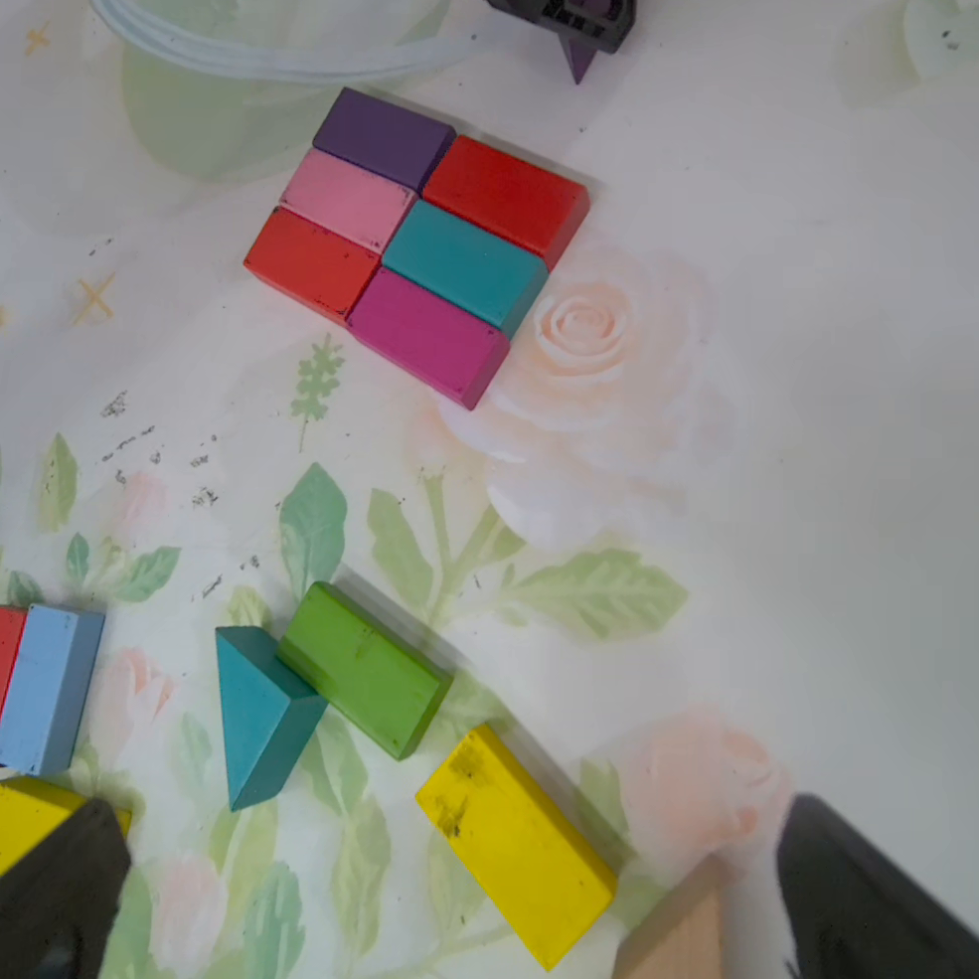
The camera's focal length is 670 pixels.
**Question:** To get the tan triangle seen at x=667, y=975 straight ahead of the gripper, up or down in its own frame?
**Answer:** Down

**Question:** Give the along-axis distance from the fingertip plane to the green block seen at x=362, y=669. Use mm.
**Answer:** Around 113 millimeters

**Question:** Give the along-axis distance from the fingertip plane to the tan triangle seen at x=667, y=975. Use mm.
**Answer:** Around 36 millimeters

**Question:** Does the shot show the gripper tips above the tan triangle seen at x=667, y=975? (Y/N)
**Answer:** Y

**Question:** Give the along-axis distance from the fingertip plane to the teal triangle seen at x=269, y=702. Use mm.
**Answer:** Around 102 millimeters

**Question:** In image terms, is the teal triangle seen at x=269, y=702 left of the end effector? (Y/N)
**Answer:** Y

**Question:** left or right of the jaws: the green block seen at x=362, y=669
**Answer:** Left

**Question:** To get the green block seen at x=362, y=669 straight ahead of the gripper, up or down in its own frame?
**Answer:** Down

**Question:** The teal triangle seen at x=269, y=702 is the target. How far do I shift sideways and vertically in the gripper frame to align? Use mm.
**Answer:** 61 millimeters to the left; 84 millimeters down

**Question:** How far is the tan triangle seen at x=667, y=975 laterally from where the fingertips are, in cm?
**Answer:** 5.6 centimeters to the right

